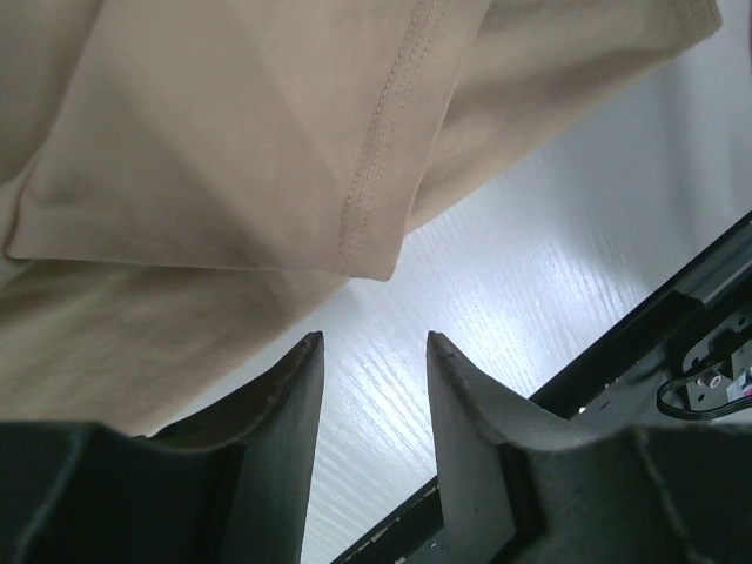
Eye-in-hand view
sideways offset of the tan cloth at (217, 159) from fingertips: Left by 43 millimetres.
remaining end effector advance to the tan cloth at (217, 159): 28 millimetres.
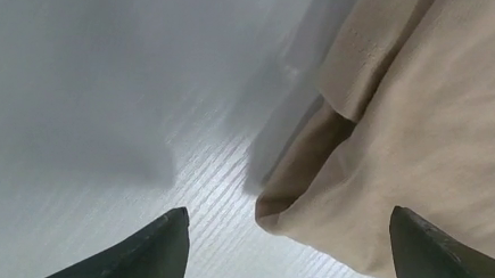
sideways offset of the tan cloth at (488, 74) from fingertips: Right by 69 millimetres.
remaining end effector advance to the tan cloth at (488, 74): 35 millimetres.
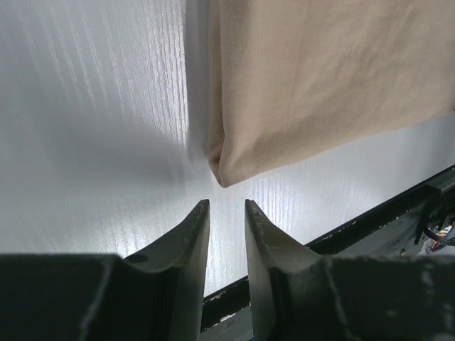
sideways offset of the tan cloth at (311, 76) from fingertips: Right by 51 millimetres.
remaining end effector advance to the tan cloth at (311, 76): 64 millimetres.
